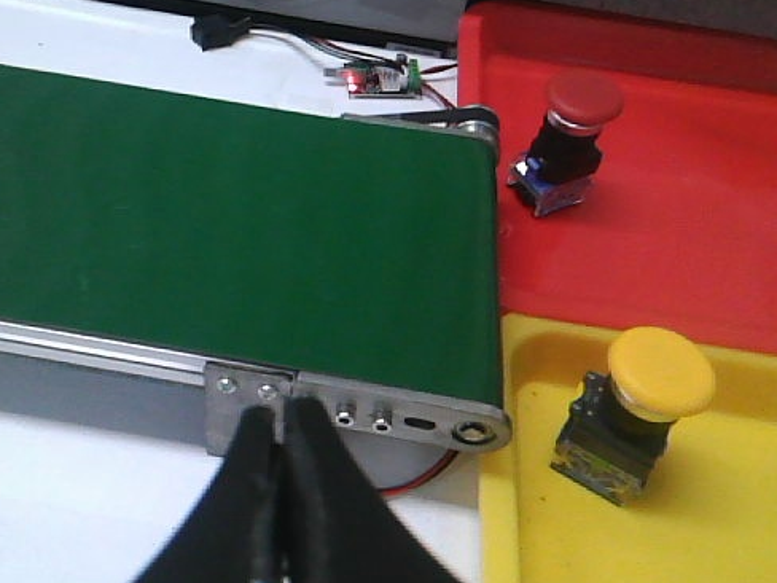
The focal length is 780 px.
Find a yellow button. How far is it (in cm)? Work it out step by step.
Position in the image: (664, 376)
Endpoints: (612, 374), (714, 374)
Size in pixels = 714 - 612 = 102 px
True size: about 3.6 cm
Depth = focal length * true size / size in pixels = 780 * 3.6 / 102 = 27.5 cm
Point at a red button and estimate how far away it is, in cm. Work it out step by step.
Position in the image: (586, 97)
Endpoints: (548, 97), (623, 97)
Size in pixels = 623 - 548 = 75 px
True size: about 3.6 cm
Depth = focal length * true size / size in pixels = 780 * 3.6 / 75 = 37.4 cm
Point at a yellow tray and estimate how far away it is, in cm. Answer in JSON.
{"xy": [685, 567], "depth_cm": 31.6}
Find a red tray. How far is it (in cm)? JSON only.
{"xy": [679, 236], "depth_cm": 43.5}
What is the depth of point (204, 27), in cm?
53.3
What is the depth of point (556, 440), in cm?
34.3
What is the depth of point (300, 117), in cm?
38.2
